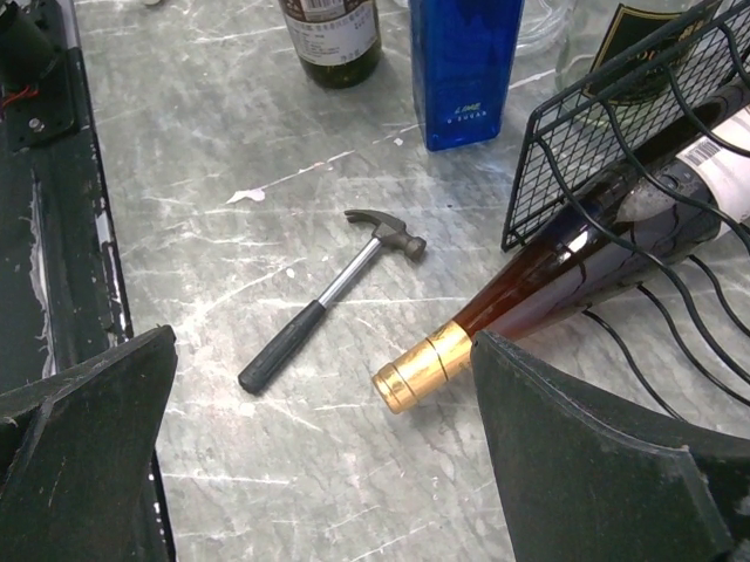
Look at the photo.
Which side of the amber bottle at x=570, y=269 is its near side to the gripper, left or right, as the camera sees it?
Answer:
Left
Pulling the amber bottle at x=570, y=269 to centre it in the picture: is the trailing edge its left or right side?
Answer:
Right
